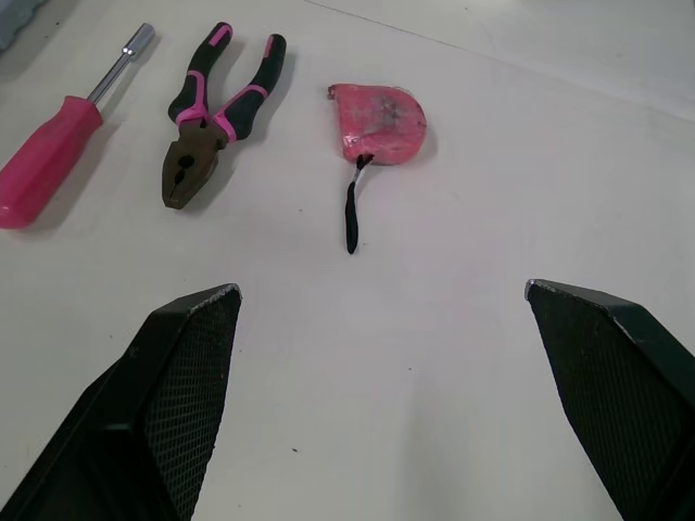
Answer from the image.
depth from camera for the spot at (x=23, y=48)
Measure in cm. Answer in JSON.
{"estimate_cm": 27.3}

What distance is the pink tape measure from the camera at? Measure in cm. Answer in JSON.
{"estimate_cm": 26.2}

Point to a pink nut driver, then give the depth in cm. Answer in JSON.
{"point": [61, 153], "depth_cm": 22.3}

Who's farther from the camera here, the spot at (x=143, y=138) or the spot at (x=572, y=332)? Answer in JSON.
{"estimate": "spot at (x=143, y=138)"}

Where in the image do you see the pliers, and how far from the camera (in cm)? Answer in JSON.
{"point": [211, 115], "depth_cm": 25.9}

